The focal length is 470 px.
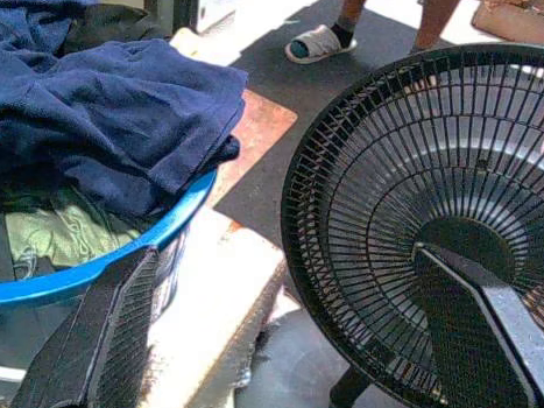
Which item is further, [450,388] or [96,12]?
[96,12]

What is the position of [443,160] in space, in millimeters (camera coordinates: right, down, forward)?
(137, -35, 390)

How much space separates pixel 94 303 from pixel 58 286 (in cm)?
20.4

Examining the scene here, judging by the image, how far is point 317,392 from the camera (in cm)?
80.5

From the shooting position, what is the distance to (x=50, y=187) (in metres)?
0.382

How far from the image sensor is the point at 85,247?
14.62 inches

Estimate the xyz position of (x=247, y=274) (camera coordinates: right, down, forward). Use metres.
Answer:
(-0.036, 0.101, 0.677)

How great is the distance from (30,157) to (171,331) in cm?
33.3

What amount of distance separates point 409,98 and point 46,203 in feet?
1.011

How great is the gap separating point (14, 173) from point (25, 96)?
9.3 centimetres

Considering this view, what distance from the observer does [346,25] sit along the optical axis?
1.458 meters

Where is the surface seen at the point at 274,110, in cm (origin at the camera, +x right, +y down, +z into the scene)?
(0.5, -25.2, 126.7)

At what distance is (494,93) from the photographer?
354mm

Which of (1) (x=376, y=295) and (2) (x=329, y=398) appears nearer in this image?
(1) (x=376, y=295)

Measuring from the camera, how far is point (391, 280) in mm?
452

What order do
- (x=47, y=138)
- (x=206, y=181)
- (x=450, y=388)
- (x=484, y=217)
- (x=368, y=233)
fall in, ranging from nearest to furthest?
(x=450, y=388) < (x=47, y=138) < (x=206, y=181) < (x=484, y=217) < (x=368, y=233)

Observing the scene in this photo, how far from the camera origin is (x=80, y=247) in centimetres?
37.0

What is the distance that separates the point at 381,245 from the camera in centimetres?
44.4

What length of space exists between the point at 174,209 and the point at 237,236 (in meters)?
0.395

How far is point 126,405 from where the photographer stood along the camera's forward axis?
8.5cm

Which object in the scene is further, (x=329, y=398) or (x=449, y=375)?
(x=329, y=398)

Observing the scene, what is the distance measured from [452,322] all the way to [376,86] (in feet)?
1.059

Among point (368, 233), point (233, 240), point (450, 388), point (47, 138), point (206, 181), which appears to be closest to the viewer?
point (450, 388)
